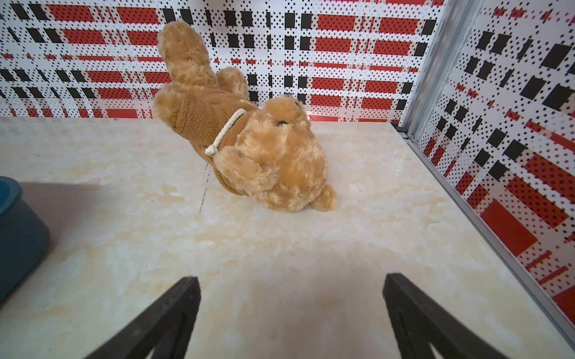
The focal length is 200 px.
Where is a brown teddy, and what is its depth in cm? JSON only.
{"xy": [262, 151], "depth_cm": 19.1}
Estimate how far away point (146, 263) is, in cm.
21.2
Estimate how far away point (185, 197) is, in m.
0.286
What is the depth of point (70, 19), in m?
0.370
